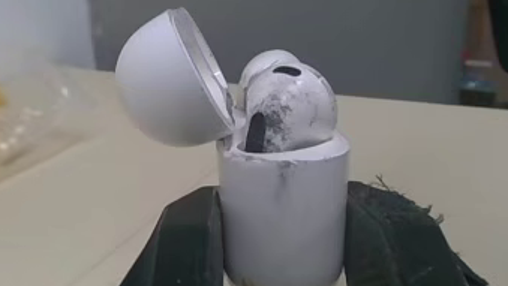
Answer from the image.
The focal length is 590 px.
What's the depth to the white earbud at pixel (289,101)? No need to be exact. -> ~9 cm
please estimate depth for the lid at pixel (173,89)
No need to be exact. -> ~8 cm
